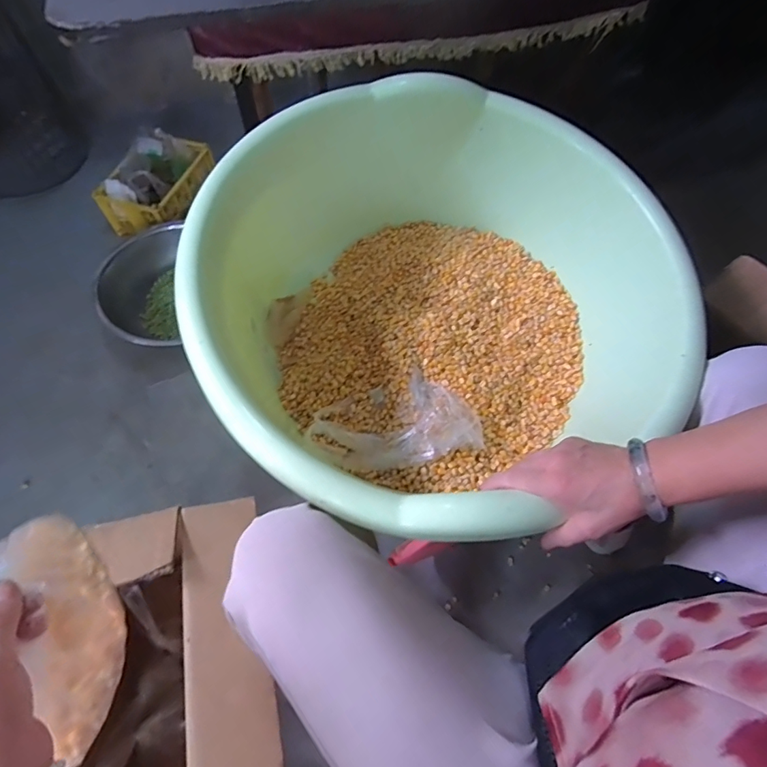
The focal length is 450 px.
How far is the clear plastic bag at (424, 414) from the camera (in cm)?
57.3
